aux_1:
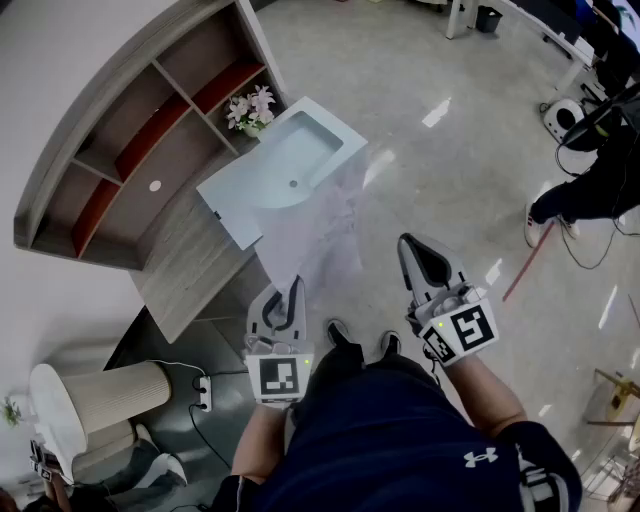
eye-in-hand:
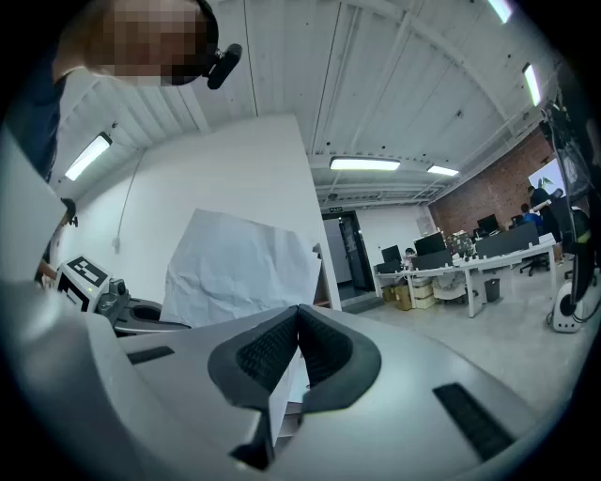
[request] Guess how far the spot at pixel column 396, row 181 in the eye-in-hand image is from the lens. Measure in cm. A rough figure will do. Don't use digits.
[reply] three hundred seven centimetres
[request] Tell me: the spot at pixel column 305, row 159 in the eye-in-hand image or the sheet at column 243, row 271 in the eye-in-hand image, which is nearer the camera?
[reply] the sheet at column 243, row 271 in the eye-in-hand image
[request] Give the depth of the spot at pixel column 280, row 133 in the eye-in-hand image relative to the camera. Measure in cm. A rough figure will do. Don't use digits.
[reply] one hundred twenty-two centimetres
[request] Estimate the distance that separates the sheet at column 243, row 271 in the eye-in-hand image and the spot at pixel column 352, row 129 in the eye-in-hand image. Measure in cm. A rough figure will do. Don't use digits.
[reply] two hundred thirty-three centimetres
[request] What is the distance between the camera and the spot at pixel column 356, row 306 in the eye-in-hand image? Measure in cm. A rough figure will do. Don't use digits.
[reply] three hundred sixteen centimetres
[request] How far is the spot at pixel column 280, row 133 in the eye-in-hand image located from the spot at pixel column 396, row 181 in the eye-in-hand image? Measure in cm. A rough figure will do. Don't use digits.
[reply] three hundred twenty-five centimetres
